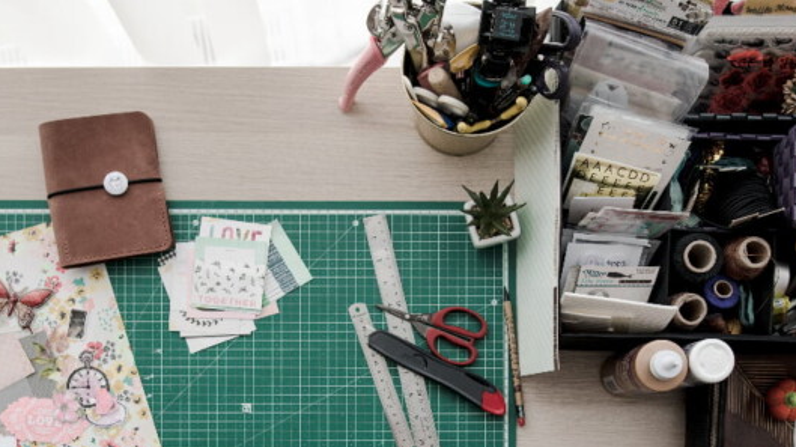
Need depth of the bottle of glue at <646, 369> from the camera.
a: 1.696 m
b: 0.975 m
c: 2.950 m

b

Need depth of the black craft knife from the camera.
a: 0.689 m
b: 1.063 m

b

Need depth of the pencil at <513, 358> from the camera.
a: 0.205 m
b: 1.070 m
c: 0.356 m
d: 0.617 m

b

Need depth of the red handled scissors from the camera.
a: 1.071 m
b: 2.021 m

a

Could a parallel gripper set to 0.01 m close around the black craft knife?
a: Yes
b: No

b

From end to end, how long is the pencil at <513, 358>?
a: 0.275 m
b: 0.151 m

b

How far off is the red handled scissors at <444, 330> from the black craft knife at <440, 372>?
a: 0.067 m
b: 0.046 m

b

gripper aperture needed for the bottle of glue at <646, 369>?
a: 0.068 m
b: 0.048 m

b

